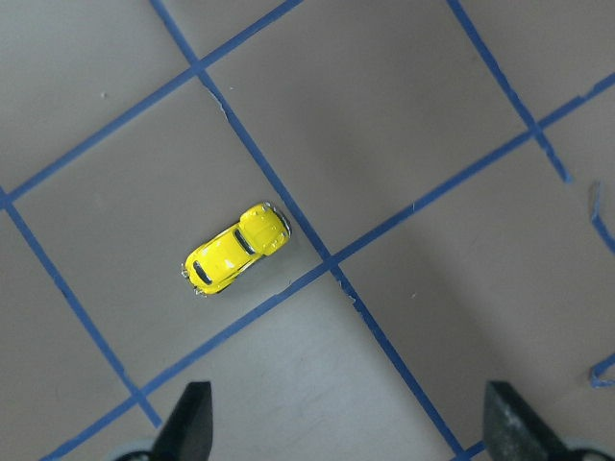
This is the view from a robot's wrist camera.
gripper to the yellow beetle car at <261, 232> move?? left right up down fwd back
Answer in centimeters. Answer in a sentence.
Move the gripper 6.0 centimetres to the left, 2.7 centimetres up and 26.5 centimetres forward.

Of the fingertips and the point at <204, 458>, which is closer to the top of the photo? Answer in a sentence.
The fingertips are nearer the top of the photo than the point at <204, 458>.

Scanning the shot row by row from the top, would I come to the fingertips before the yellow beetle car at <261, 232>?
No.

